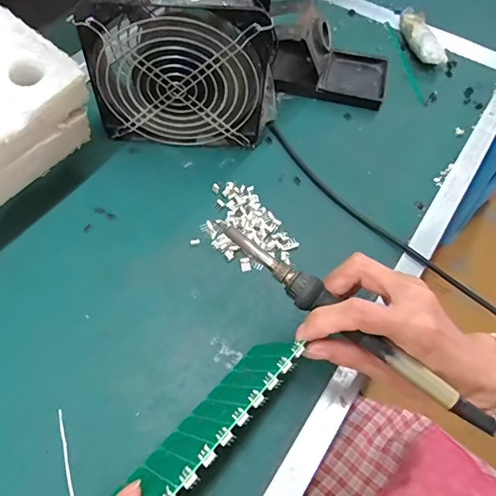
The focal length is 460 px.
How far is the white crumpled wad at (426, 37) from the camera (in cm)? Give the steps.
Edges: (404, 9), (442, 66)
Physical size ~ 7.8 cm
Size in the image = sqrt((442 - 404)**2 + (66 - 9)**2) = 69 px
Depth = focal length * physical size / size in the image = 460 * 7.8 / 69 = 52.0 cm
